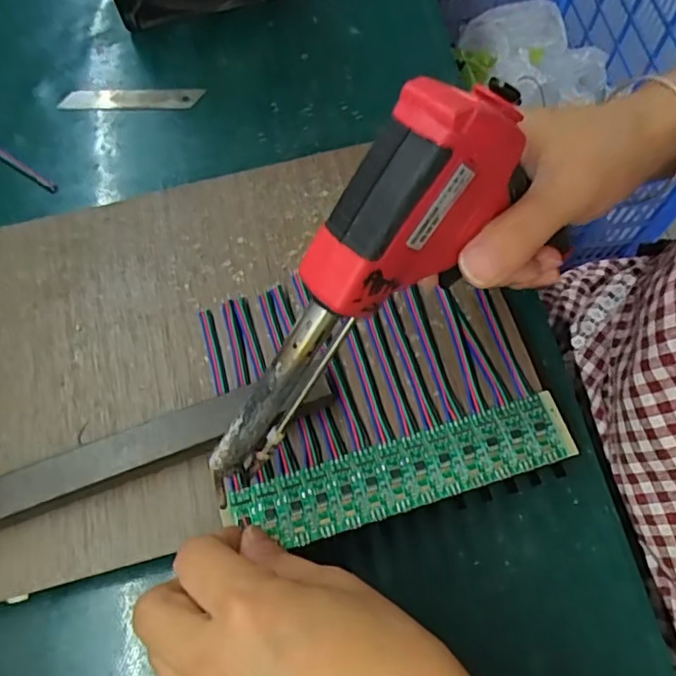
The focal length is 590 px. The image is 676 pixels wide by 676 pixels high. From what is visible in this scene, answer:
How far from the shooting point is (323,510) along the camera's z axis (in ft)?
0.892

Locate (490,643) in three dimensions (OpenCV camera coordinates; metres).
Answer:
(0.070, 0.141, 0.274)

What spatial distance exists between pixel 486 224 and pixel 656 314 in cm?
9.1

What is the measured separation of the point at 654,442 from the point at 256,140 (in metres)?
0.301

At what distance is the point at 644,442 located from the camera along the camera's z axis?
0.277 m

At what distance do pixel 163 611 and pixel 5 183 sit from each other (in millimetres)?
315

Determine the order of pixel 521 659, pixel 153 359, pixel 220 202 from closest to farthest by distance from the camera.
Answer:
pixel 521 659
pixel 153 359
pixel 220 202

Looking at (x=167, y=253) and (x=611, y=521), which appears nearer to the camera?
(x=611, y=521)

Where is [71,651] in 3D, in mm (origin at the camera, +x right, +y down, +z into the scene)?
(-126, 148, 281)

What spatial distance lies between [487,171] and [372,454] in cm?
14.0

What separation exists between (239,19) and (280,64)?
5.8cm

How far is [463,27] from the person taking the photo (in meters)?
1.353

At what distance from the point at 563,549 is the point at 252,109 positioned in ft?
1.096

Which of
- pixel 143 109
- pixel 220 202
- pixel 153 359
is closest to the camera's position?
pixel 153 359

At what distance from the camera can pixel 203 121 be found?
411mm

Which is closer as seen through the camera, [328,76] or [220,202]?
[220,202]

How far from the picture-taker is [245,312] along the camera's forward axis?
1.026 feet

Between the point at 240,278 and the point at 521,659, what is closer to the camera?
the point at 521,659

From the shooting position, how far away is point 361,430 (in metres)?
0.286

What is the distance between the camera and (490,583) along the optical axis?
286 mm

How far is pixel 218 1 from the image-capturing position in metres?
0.445

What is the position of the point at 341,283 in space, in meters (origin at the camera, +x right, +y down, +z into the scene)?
(0.001, -0.019, 0.205)

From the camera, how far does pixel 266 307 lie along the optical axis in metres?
0.314
